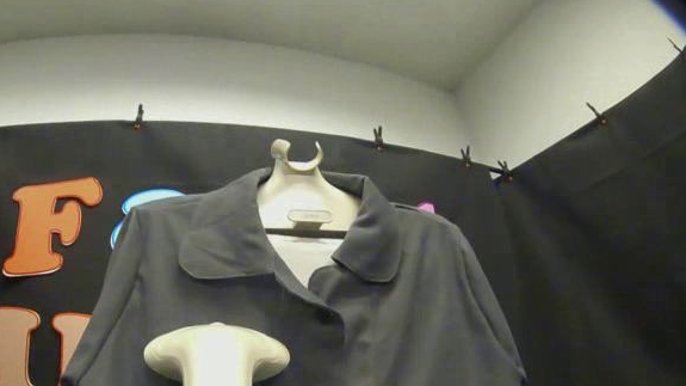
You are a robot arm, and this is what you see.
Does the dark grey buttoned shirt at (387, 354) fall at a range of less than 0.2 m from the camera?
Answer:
Nope
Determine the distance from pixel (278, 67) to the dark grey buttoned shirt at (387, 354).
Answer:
I get 1.83 m.
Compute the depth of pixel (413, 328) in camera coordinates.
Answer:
Pixel (413, 328) sits about 0.36 m away.
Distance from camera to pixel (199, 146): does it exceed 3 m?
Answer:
Nope
